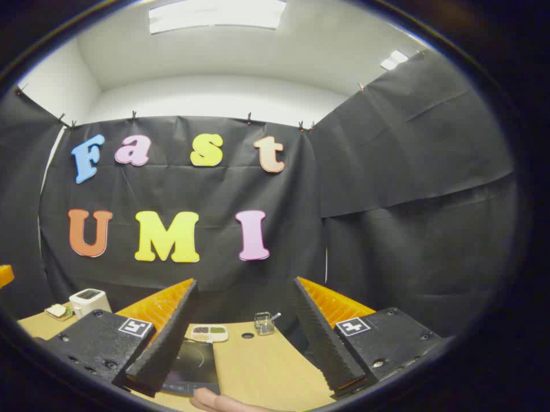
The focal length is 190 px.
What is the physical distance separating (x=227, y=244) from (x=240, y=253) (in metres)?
0.087

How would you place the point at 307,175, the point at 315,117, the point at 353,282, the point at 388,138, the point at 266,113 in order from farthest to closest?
the point at 315,117
the point at 266,113
the point at 307,175
the point at 353,282
the point at 388,138

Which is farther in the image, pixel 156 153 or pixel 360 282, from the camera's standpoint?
pixel 156 153

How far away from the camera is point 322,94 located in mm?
2016

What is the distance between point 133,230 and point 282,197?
2.885 feet

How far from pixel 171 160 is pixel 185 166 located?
0.337 feet

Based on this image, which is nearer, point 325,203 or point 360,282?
point 360,282

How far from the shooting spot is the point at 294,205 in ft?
3.610

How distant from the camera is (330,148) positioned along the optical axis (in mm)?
1116

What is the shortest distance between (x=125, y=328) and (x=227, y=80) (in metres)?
2.090

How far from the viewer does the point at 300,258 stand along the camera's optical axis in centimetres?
100.6

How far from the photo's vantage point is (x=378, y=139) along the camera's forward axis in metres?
0.774

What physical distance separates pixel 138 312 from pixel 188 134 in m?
1.258

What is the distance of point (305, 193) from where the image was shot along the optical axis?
113.8 centimetres

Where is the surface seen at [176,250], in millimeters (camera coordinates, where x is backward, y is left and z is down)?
(-837, 512, 271)

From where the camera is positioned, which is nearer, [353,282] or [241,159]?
[353,282]

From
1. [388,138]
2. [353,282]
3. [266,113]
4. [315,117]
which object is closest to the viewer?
[388,138]

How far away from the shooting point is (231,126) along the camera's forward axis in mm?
1186

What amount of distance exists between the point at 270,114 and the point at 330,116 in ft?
1.705

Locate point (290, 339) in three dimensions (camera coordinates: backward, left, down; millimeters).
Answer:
(-854, -152, 937)

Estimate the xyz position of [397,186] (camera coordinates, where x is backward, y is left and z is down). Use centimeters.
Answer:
(-67.8, -55.3, -9.8)

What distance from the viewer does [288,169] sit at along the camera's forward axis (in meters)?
1.163

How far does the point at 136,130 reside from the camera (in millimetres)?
883
